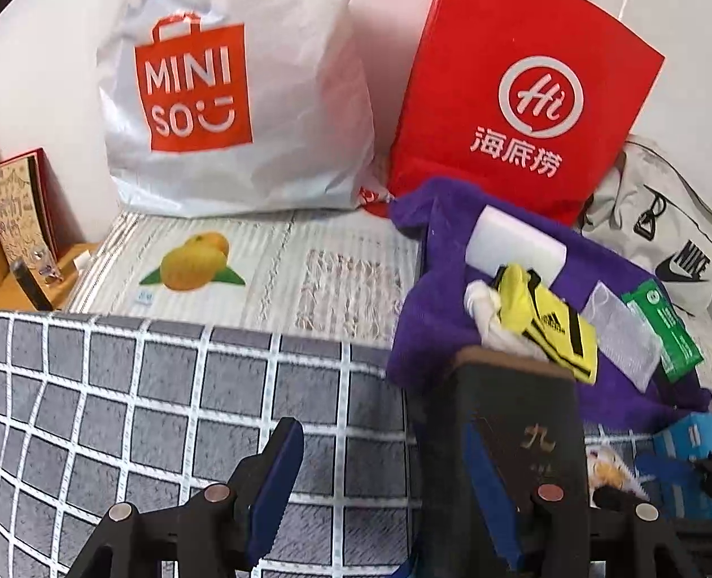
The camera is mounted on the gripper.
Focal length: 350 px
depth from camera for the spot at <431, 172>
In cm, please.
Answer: Around 33.5 cm
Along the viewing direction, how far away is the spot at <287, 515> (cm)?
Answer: Around 15.1 cm
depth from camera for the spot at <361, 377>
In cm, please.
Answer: Around 20.1 cm
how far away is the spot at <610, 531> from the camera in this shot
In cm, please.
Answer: Around 5.0 cm
